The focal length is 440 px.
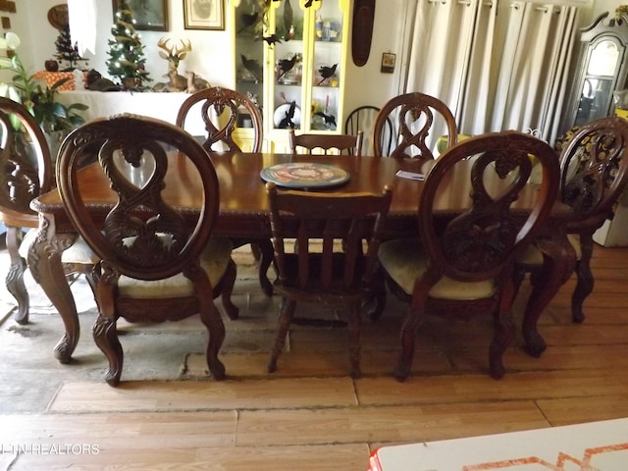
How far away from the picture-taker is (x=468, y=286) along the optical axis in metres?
1.70

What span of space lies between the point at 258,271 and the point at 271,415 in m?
1.14

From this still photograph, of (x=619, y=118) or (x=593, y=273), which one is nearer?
(x=619, y=118)

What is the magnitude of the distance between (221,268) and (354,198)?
2.16ft

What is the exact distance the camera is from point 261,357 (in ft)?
6.29

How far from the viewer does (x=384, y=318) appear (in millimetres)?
2268

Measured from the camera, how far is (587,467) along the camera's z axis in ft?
2.74

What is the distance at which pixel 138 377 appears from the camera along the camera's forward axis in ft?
5.79

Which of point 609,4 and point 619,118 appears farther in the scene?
point 609,4

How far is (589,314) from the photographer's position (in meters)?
2.38

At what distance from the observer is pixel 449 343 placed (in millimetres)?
2086

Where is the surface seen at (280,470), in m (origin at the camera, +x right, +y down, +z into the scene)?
(-0.11, 0.74, 1.40)

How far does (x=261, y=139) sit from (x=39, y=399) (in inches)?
63.6

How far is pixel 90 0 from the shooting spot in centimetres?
295

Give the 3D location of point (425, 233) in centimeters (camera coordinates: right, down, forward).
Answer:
(38, -1, 152)

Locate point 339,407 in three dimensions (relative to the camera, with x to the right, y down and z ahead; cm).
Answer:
(9, 64, 166)

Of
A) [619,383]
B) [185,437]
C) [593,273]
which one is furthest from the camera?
[593,273]

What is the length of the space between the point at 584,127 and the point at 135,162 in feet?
6.54

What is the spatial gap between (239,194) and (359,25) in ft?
9.25

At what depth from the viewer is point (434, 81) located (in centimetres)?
397

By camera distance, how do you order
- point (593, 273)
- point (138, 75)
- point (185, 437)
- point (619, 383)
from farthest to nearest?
1. point (138, 75)
2. point (593, 273)
3. point (619, 383)
4. point (185, 437)

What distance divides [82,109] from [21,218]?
174 cm
